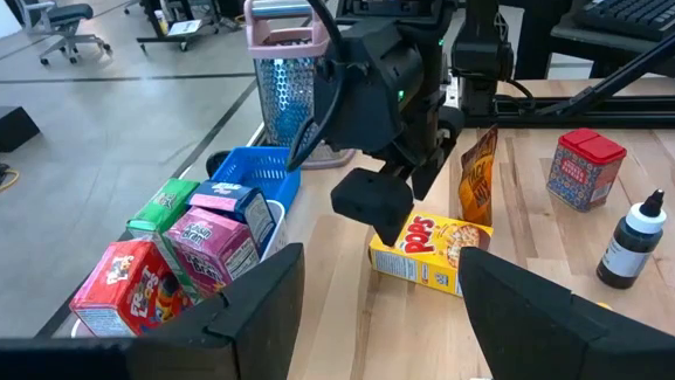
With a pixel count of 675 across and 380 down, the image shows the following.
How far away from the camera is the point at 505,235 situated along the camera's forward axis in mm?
456

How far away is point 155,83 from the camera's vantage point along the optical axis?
3284 mm

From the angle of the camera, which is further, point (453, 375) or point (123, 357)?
point (453, 375)

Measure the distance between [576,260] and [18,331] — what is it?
195.0cm

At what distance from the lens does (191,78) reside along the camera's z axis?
3.252 metres

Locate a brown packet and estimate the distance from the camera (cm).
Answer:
[477, 175], 43.6 cm

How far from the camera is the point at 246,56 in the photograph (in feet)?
11.383

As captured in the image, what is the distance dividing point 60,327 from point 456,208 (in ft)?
5.510

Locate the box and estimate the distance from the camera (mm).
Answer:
[421,251], 402 mm

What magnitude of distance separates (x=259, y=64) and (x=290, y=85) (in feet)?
0.178

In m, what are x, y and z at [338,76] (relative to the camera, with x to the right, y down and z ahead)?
(0.001, -0.068, 0.230)

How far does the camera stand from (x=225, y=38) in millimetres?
3959

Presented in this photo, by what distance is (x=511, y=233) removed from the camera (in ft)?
1.503

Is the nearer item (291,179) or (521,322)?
(521,322)

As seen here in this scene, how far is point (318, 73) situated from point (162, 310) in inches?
10.61

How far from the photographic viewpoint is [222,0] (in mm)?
4058

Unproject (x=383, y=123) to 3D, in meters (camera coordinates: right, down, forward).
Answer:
(0.029, -0.041, 0.236)

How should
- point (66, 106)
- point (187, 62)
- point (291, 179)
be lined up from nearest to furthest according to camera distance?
point (291, 179) < point (66, 106) < point (187, 62)

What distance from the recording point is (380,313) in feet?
1.310
